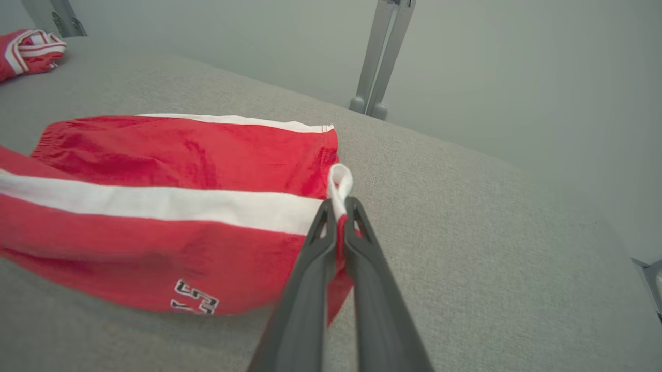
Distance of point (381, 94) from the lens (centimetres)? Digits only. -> 68.6
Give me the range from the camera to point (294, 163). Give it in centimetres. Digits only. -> 30.0
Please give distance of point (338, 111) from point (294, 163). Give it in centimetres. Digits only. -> 17.3
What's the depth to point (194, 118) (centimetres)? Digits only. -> 32.6
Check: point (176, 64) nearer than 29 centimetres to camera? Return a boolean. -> False
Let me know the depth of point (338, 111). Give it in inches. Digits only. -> 16.9
